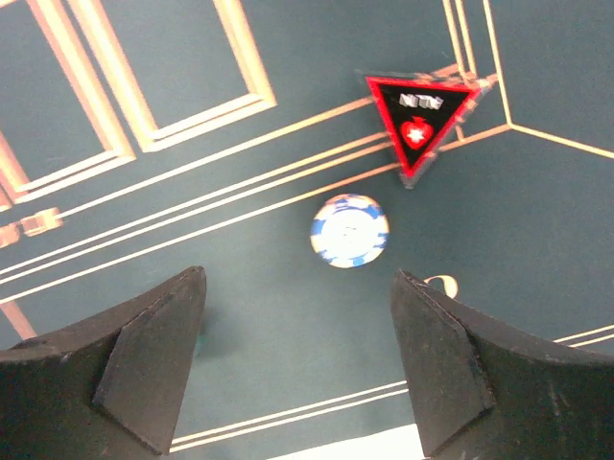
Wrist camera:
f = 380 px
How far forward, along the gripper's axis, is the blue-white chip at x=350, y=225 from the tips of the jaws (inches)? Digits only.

2.1

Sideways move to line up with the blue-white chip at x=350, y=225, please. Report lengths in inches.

right 1.1

